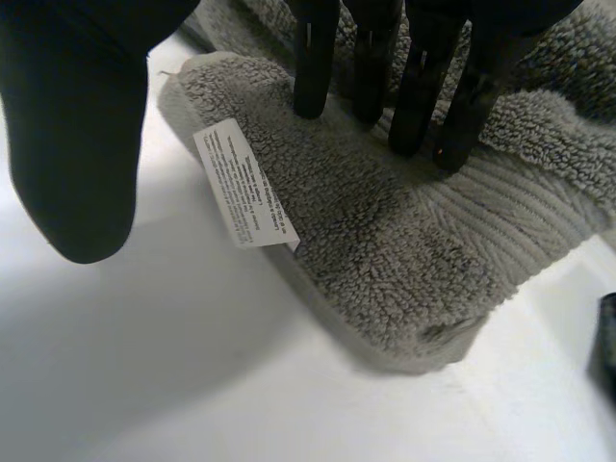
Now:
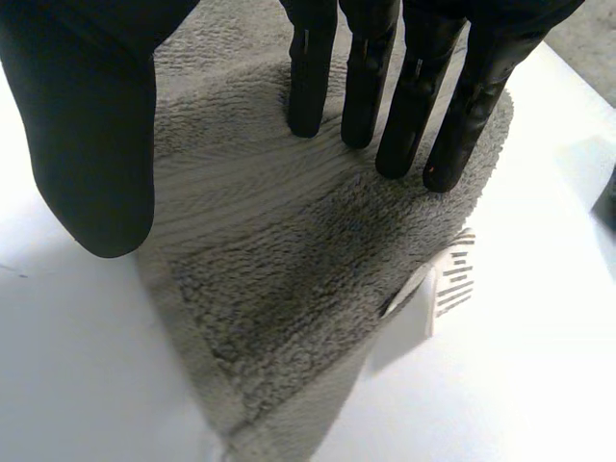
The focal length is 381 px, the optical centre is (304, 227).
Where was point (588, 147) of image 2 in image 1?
[573, 280]
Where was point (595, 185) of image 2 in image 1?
[585, 333]
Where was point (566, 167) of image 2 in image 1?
[557, 314]
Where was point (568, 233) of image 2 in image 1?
[568, 413]
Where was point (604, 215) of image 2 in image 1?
[598, 375]
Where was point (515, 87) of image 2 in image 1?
hidden
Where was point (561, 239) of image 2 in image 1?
[562, 425]
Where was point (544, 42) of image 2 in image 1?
hidden
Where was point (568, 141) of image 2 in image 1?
[555, 277]
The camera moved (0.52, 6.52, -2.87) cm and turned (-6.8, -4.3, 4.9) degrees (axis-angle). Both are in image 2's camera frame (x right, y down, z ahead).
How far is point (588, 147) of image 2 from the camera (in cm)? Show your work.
In image 1: (573, 280)
Lens distortion: small
With the camera's turn undone = (573, 280) rotated by (6.8, 4.3, -4.9) degrees = (618, 211)
Parallax in y = 211 - 147 = 64 px
Pixels from centre = 211 - 227 = -16 px
Depth = (focal length * move down - pixels from centre * move ahead) / parallax = (381 * 6.52 - (-16) * (-2.87)) / 64 = (2484.12 - 45.92) / 64 = 2438.2 / 64 = 38.1 cm
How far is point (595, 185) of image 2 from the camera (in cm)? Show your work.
In image 1: (585, 333)
Lens distortion: small
With the camera's turn undone = (585, 333) rotated by (6.8, 4.3, -4.9) degrees = (631, 264)
Parallax in y = 264 - 185 = 79 px
Pixels from centre = 264 - 227 = 37 px
Depth = (focal length * move down - pixels from centre * move ahead) / parallax = (381 * 6.52 - 37 * (-2.87)) / 79 = (2484.12 - (-106.19)) / 79 = 2590.31 / 79 = 32.8 cm
